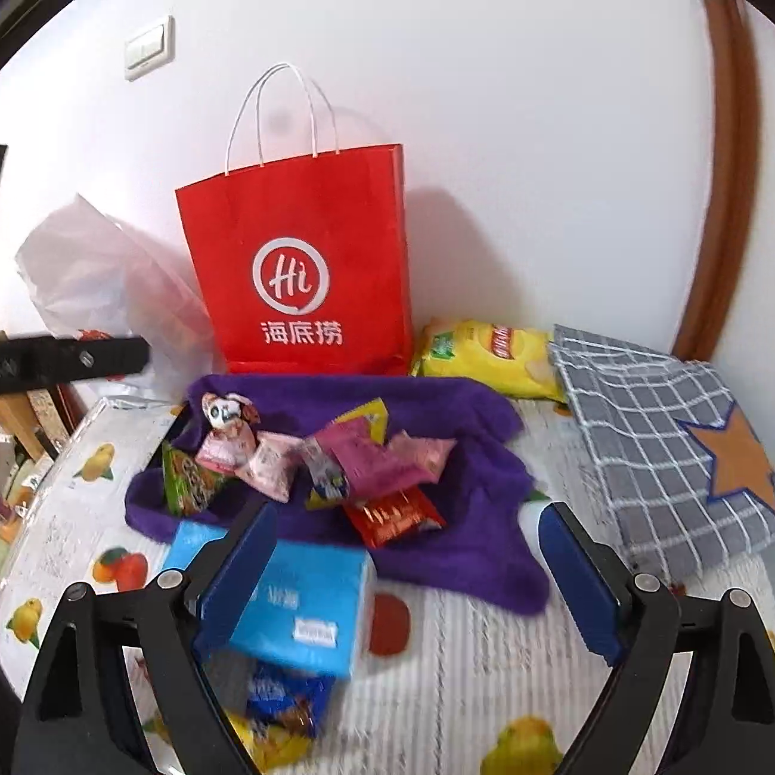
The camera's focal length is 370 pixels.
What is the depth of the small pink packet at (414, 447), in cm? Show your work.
Actual size ≈ 5.6 cm
Opposite edges: (392, 437), (446, 462)
Apparent size = sqrt((446 - 392)^2 + (462 - 437)^2) = 60 px
Depth = focal length * actual size / apparent size = 370 * 5.6 / 60 = 34.5 cm
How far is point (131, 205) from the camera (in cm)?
36.3
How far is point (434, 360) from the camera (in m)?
0.408
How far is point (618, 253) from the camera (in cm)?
41.0
